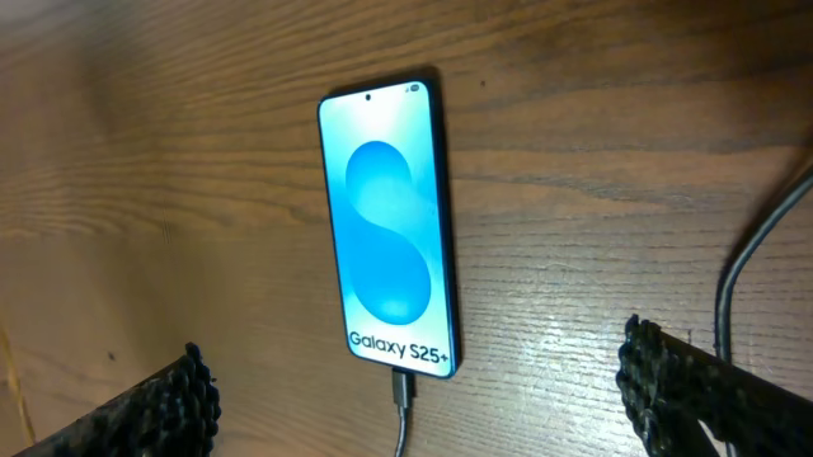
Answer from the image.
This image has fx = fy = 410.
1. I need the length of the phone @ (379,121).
~15.5 cm
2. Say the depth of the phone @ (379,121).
~21.2 cm
